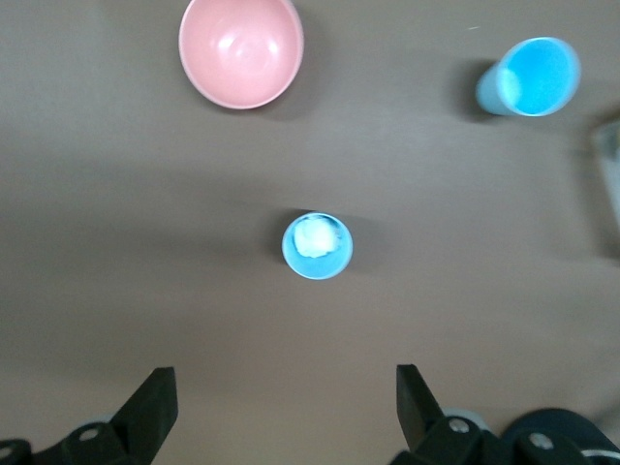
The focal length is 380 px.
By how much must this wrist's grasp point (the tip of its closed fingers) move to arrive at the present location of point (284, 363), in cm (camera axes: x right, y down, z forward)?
(-3.0, 12.8, 37.7)

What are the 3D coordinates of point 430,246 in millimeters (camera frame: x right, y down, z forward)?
(157, 17, 497)

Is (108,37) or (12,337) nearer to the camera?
(108,37)

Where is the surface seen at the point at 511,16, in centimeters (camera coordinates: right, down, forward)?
(23.3, -25.5, 43.6)

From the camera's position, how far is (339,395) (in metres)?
0.549

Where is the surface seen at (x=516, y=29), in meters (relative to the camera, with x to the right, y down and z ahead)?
(0.242, -0.242, 0.439)

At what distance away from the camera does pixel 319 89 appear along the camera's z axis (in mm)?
460

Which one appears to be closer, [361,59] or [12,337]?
[361,59]

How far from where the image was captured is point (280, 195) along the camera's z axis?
1.606ft

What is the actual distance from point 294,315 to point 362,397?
16.3 centimetres

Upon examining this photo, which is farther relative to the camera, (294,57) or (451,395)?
(451,395)

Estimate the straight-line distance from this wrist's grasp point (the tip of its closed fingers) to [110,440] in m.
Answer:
0.077

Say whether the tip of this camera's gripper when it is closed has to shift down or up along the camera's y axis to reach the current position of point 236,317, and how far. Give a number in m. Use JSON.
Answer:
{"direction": "down", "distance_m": 0.057}

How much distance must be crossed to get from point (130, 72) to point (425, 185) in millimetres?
397

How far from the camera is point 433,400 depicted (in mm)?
119

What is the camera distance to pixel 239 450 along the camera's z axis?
575 millimetres

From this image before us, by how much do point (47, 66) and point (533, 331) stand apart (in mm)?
728

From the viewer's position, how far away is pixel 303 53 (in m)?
0.452

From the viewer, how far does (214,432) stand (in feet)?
1.867

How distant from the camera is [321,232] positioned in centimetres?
47.8

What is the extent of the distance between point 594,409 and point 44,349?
2.661 feet

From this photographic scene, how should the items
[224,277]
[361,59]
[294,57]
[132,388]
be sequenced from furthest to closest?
[132,388] > [224,277] > [361,59] > [294,57]

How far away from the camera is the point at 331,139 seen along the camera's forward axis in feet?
1.548

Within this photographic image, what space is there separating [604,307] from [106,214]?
0.689m

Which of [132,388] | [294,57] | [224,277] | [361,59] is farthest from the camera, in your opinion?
[132,388]

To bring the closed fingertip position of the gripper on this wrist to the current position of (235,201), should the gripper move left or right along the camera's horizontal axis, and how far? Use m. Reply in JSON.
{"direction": "left", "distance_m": 0.090}

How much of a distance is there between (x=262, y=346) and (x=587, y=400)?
0.478 metres
